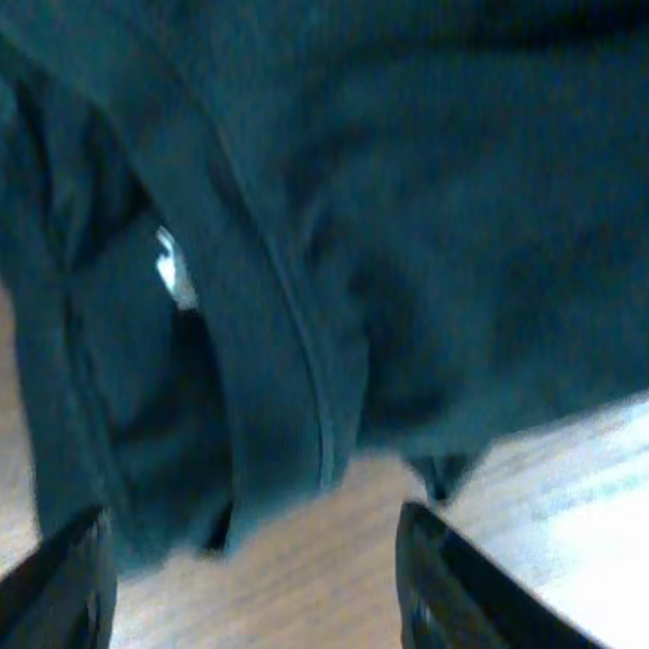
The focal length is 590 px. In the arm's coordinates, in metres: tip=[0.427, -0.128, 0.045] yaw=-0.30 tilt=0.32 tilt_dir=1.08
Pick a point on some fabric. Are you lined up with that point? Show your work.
Fabric: pixel (487, 197)
Going straight down, the gripper lands at: (245, 450)
Gap right in the image ~ 0.058 m
Gap up in the image ~ 0.059 m
Image right, in the arm's axes = (cos(yaw), sin(yaw)) = (cos(-0.30), sin(-0.30)) = (0.955, -0.296)
Image up, in the arm's axes = (-sin(yaw), cos(yaw)) = (0.296, 0.955)
Move = gap right * image right + gap up * image up = 0.058 * (0.955, -0.296) + 0.059 * (0.296, 0.955) = (0.073, 0.039) m
Goal = tip + move = (0.427, -0.128) + (0.073, 0.039) = (0.500, -0.089) m
Length of the move = sqrt(0.073**2 + 0.039**2) = 0.083 m
Lined up (within 0.02 m)? 0.083 >= 0.02, so no
